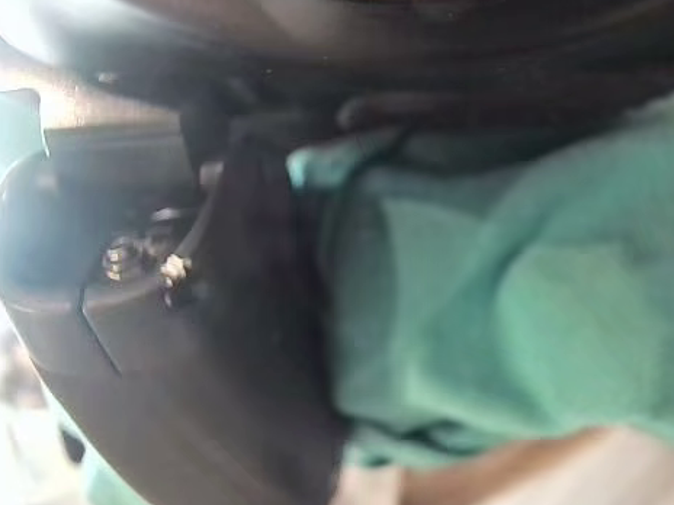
camera range to pixel (54,321) - 0.06 m
distance camera to pixel (650,187) - 0.06 m
distance camera to pixel (205,428) - 0.07 m
pixel (291,467) distance from viewpoint - 0.08 m
pixel (218,412) distance from lens - 0.07 m
depth to pixel (610,315) - 0.07 m
